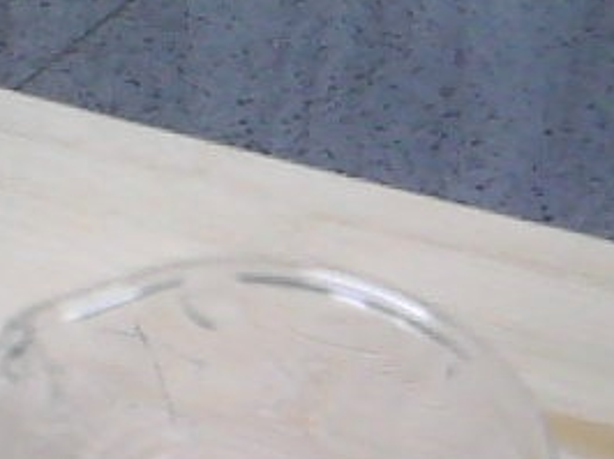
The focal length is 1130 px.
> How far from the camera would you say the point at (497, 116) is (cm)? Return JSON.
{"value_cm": 30.1}
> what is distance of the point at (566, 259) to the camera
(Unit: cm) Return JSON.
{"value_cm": 22.0}
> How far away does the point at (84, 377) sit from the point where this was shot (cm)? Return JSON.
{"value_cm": 11.2}
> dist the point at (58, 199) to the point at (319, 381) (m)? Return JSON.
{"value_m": 0.121}
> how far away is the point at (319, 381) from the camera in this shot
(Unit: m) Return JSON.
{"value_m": 0.117}
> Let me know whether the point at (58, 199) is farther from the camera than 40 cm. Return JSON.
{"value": false}
